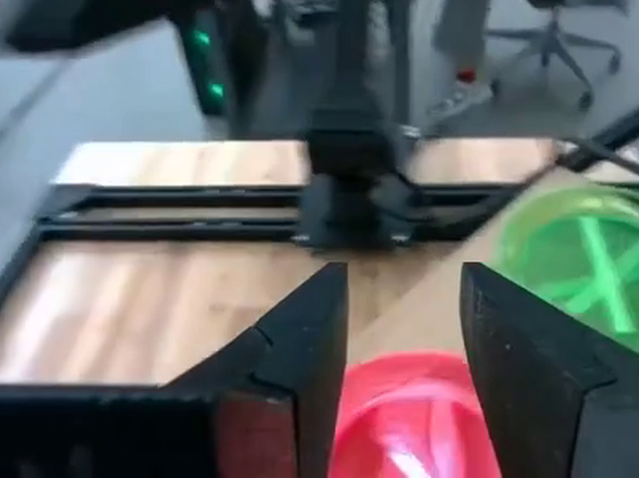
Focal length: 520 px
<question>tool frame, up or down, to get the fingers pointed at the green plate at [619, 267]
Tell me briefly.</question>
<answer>It's down in the gripper's frame.</answer>
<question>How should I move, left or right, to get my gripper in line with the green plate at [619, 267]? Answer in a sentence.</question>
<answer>With respect to the fingers, the green plate at [619, 267] is located on the right.</answer>
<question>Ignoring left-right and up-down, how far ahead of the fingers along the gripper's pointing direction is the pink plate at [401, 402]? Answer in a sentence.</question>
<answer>The forward distance from the fingertips along the tool axis to the pink plate at [401, 402] is 0.131 m.</answer>
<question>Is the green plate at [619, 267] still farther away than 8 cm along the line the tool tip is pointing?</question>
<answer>yes</answer>
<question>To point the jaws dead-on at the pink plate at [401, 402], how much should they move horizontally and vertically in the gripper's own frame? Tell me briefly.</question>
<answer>The gripper should go 0.010 m right and 0.148 m down.</answer>
